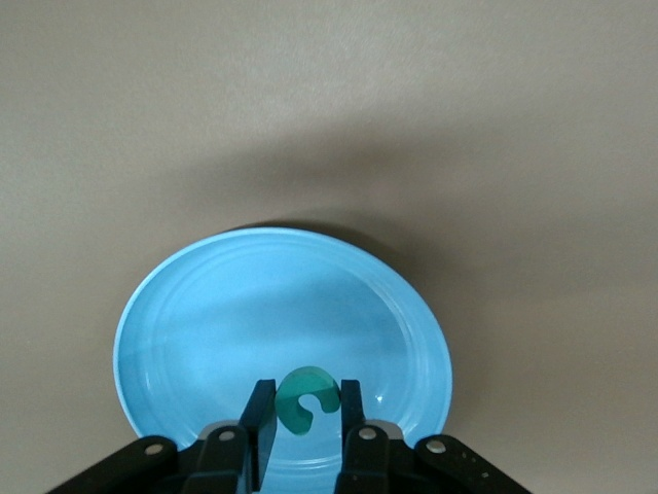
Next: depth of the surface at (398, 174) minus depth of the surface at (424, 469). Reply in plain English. From the viewpoint, the surface at (398, 174) is farther than the surface at (424, 469) by approximately 4.3 in.
